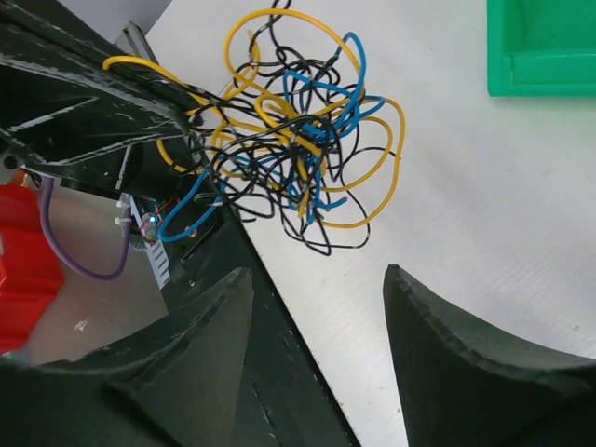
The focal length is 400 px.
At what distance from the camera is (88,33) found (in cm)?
16.3

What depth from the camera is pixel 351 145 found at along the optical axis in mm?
357

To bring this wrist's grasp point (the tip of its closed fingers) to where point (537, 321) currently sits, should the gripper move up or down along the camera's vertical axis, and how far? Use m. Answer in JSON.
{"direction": "down", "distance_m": 0.044}

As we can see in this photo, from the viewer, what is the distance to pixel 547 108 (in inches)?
10.71

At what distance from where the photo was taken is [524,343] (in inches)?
3.01

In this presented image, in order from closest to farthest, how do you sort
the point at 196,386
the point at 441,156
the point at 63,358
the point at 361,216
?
the point at 196,386 < the point at 441,156 < the point at 361,216 < the point at 63,358

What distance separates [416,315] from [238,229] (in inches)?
13.03

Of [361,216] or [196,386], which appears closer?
[196,386]

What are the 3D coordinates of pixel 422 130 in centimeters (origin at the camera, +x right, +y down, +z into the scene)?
(10.1, -7.5, 32.1)

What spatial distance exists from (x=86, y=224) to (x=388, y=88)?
45.8cm

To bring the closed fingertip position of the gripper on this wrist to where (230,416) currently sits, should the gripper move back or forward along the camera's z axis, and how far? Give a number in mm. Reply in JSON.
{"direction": "back", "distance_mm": 38}

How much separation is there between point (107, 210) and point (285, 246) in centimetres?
30.8

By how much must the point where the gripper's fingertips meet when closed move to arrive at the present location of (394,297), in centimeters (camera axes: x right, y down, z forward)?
(2.3, 0.4, -2.5)

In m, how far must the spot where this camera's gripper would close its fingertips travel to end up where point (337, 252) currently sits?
0.20

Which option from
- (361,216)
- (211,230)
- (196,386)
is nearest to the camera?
(196,386)

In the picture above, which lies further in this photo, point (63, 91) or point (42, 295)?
point (42, 295)

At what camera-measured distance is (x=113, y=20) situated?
0.63m

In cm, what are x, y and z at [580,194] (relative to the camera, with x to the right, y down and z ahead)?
(18.4, -1.9, 25.0)

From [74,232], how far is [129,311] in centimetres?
18.9

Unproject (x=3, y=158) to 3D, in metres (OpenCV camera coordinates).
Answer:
(-0.133, -0.029, 0.189)

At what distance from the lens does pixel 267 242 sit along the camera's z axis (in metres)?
0.39

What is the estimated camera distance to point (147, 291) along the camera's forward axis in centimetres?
47.4

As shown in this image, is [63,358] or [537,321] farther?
[63,358]

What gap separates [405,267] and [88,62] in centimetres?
24.1

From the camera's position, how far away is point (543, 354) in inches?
2.60

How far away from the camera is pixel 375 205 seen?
1.087 ft

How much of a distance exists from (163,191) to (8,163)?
0.28 metres
